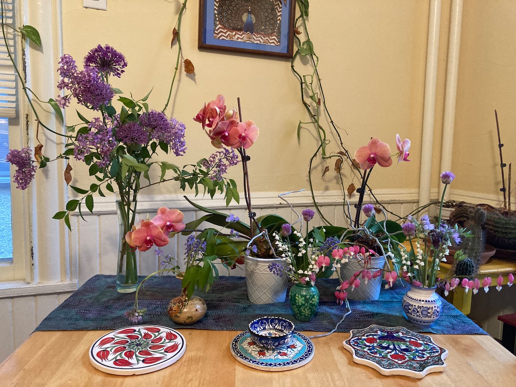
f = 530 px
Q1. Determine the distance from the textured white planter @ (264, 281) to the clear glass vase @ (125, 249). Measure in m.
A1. Just about 0.35 metres.

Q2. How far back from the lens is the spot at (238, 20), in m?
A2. The depth is 1.63 metres.

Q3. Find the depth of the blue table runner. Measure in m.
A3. Somewhere near 1.26 metres.

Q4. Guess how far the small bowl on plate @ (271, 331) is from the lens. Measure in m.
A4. The small bowl on plate @ (271, 331) sits about 1.09 metres away.

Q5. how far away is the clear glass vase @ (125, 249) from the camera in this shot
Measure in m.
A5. Maybe 1.29 metres.

